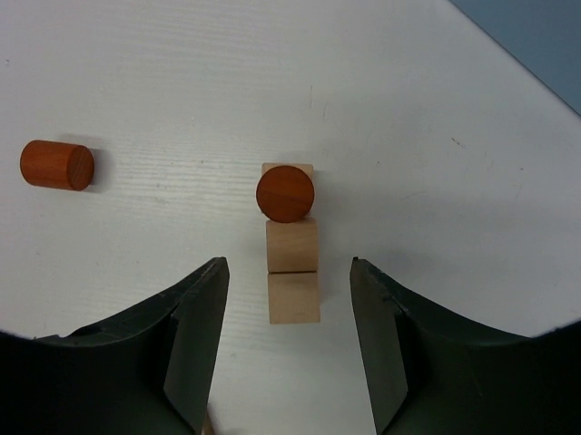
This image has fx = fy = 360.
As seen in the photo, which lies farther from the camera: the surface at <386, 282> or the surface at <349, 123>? the surface at <349, 123>
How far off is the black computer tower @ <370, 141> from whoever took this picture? I can't answer that: there isn't a black computer tower in the photo.
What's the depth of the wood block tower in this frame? 20.6 centimeters
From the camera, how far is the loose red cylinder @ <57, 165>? 20.8 centimeters
